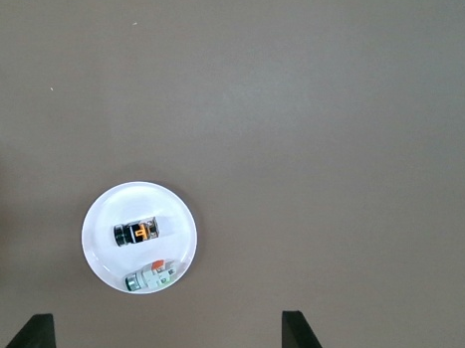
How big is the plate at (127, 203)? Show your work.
Actual size: about 18.5 cm
Edges: (82, 238), (196, 238)
Size in pixels = 196 - 82 = 114 px
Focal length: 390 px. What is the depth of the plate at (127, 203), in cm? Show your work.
Depth = focal length * actual size / size in pixels = 390 * 18.5 / 114 = 63.3 cm
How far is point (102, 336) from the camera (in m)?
0.650
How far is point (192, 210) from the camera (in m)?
0.631
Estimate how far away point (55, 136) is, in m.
0.618
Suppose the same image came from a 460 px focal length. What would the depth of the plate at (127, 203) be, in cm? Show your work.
Depth = focal length * actual size / size in pixels = 460 * 18.5 / 114 = 74.6 cm
